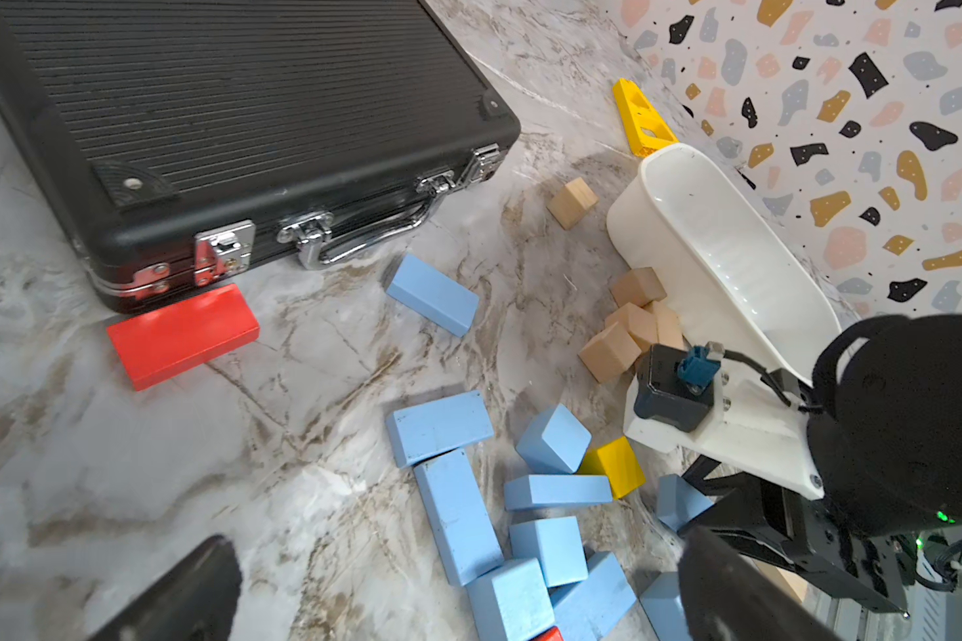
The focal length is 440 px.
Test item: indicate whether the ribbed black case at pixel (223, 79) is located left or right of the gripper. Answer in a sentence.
From the hand's current position, the ribbed black case is to the left.
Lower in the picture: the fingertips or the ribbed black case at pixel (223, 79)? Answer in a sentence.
In the picture, the fingertips appear lower than the ribbed black case at pixel (223, 79).
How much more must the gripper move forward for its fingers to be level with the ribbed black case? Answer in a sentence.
In the pointing direction, the distance still to close between the jaws and the ribbed black case is 0.205 m.
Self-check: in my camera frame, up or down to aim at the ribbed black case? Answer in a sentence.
In the gripper's camera frame, the direction toward the ribbed black case is up.
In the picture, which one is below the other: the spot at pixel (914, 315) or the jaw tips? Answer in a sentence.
The jaw tips appear below the spot at pixel (914, 315) in the picture.
